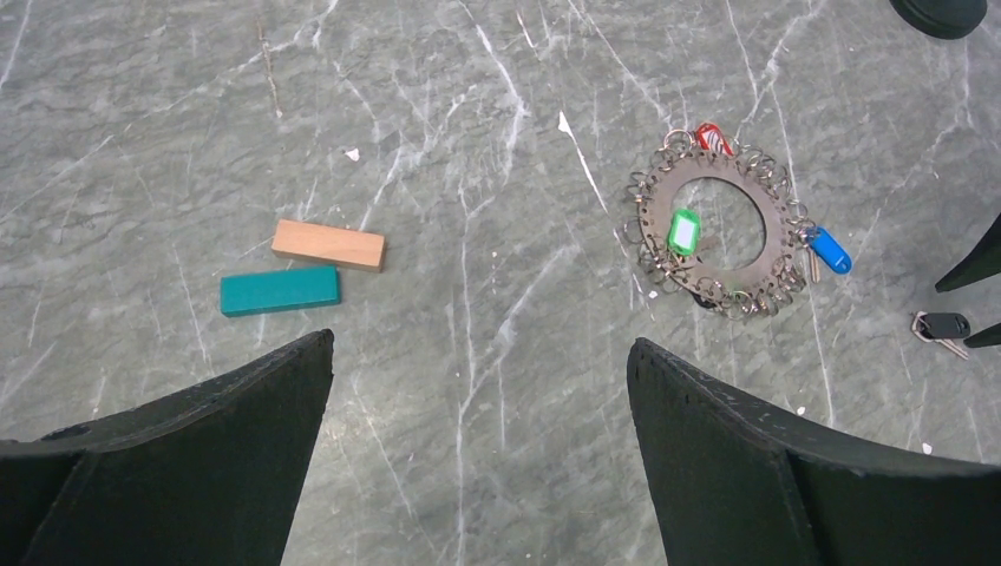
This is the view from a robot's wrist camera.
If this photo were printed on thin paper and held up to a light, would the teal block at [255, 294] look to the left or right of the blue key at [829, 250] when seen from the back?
right
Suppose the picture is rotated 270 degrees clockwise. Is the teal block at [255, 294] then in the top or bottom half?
bottom
